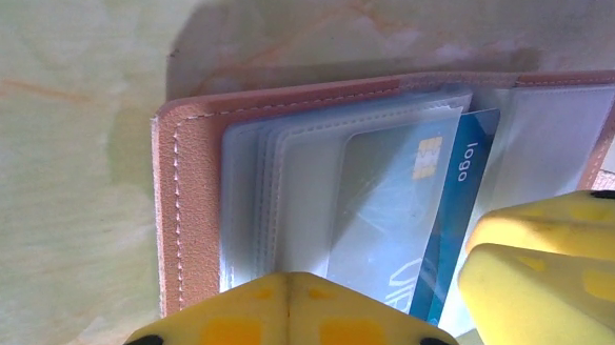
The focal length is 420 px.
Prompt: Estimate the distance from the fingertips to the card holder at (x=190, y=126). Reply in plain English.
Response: roughly 43 millimeters

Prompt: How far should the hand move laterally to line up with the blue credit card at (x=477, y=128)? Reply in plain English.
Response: Close to 48 millimeters to the right.

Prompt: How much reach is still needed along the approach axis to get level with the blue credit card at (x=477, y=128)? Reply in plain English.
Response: Still 27 millimeters.

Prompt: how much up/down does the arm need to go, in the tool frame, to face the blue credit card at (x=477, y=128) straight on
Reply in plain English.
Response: Jog 23 millimeters up.

